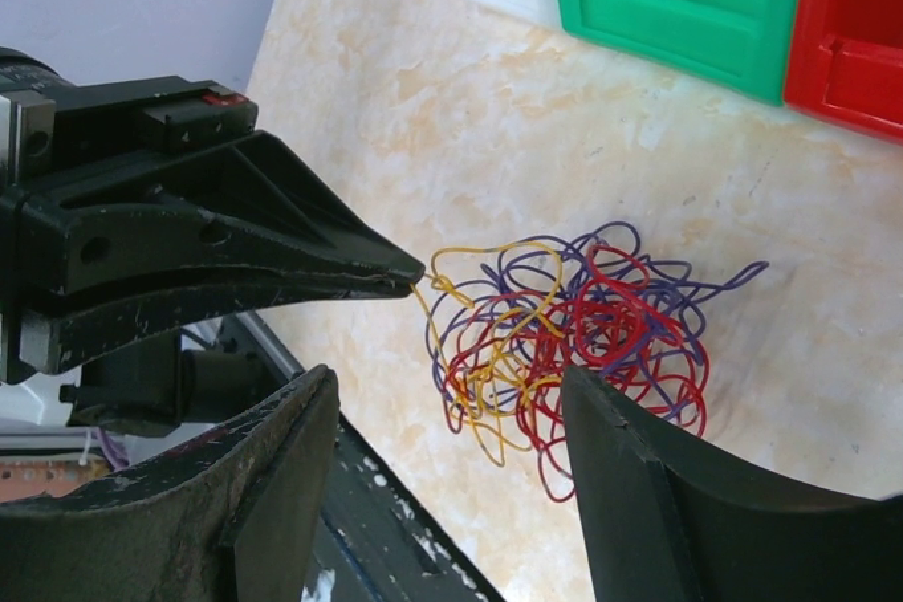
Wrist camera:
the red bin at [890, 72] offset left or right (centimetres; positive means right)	+13.2
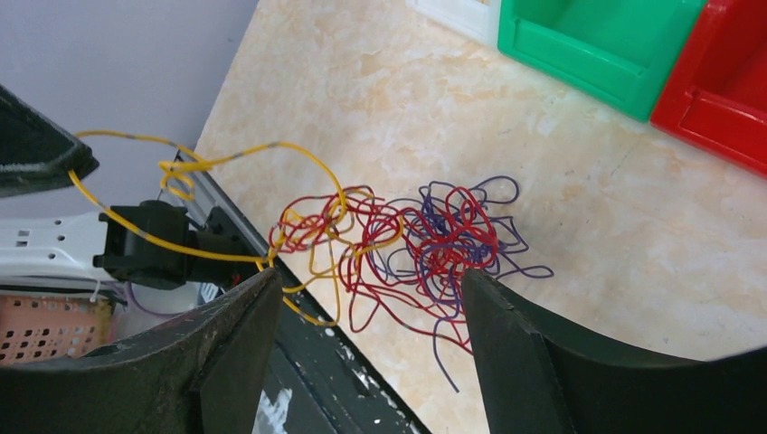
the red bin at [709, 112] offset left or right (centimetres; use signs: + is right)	+16.7
